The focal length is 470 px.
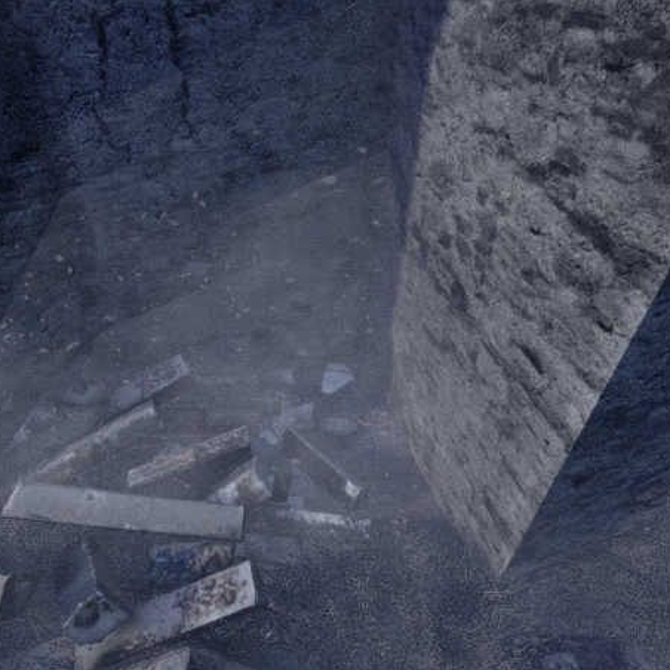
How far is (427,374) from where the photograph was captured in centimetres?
363

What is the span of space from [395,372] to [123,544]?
250 centimetres

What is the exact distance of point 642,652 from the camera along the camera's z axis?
2.96 m

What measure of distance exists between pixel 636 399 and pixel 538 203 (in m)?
0.99

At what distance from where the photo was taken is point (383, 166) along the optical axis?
12.5 feet

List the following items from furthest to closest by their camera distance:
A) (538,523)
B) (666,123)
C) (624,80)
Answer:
(538,523) → (624,80) → (666,123)

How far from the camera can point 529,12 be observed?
6.86ft

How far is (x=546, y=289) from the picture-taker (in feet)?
7.45

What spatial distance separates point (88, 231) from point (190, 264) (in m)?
0.78

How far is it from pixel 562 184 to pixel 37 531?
11.7 ft

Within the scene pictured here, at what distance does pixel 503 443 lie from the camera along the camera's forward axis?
9.23 feet

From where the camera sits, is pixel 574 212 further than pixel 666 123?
Yes

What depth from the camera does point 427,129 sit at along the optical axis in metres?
3.07

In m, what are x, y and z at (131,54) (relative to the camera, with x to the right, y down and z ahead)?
(-1.26, -1.74, 2.88)

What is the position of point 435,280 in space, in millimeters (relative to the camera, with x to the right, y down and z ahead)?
(687, -375, 3295)

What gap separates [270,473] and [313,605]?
35.6 inches

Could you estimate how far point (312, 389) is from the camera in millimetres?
4747

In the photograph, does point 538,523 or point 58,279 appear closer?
point 538,523

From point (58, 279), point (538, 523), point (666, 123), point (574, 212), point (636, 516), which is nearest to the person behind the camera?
point (666, 123)

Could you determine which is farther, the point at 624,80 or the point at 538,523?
the point at 538,523

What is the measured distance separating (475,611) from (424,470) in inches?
47.6

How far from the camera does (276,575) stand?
2.82 meters

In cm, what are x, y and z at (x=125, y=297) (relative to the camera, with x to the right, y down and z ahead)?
(-173, -31, 384)
